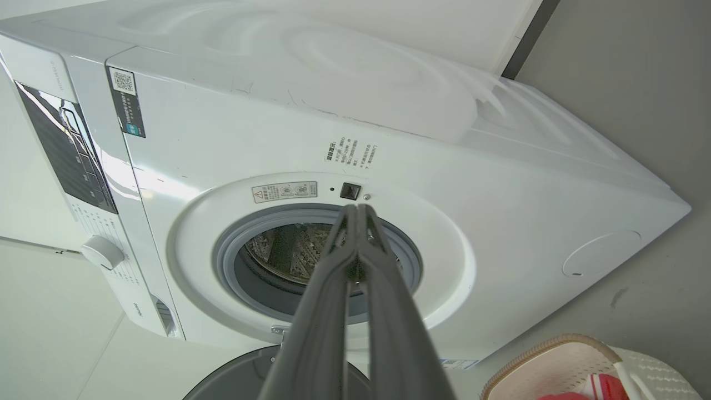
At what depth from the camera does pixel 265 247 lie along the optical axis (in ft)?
2.16

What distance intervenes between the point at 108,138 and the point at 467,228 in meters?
0.42

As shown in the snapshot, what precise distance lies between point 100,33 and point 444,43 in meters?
0.75

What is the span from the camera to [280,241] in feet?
2.48

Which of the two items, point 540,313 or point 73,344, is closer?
point 540,313

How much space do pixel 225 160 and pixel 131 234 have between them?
0.703 feet

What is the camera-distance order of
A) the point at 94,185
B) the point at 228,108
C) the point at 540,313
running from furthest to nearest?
the point at 540,313 → the point at 94,185 → the point at 228,108

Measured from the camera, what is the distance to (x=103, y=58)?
0.738 feet

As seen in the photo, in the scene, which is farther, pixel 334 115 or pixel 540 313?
pixel 540 313

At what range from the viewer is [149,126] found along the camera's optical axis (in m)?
0.26

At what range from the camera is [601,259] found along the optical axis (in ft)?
1.33

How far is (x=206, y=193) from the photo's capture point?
315 millimetres

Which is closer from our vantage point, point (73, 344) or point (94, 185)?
point (94, 185)

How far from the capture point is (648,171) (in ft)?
1.35

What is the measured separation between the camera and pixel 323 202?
0.35m

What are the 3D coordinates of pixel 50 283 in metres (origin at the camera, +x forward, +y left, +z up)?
(0.971, 1.153, -0.331)

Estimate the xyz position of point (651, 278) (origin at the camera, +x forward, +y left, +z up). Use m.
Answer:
(0.394, -0.459, -0.126)

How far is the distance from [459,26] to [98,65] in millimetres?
790

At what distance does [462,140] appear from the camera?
0.29 meters

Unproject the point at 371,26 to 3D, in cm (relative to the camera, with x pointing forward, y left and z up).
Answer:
(72.0, -4.8, 45.4)

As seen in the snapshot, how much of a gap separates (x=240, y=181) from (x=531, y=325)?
625 mm

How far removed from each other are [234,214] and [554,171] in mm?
393

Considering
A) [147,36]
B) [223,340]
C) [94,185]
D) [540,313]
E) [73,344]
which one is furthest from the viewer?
[73,344]
